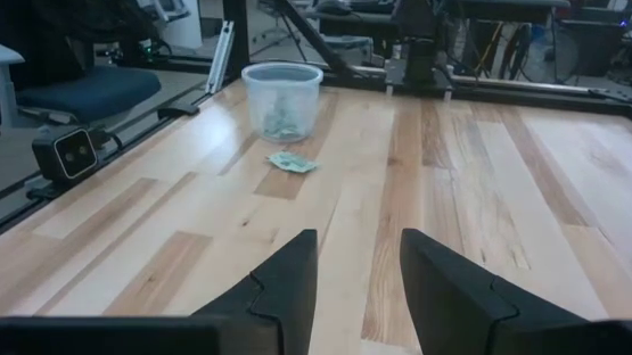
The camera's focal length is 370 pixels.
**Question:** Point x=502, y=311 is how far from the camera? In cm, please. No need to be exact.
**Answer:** Point x=502, y=311 sits about 6 cm away.

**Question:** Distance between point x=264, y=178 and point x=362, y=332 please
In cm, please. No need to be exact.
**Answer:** About 22 cm.

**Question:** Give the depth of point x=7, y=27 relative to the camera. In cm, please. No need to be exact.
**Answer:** I'd estimate 118 cm.

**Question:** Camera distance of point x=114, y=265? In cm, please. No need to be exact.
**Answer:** The depth is 29 cm.

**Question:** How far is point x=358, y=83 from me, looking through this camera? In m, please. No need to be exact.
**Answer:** Roughly 0.71 m.

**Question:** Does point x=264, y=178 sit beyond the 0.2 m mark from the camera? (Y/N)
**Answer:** Y

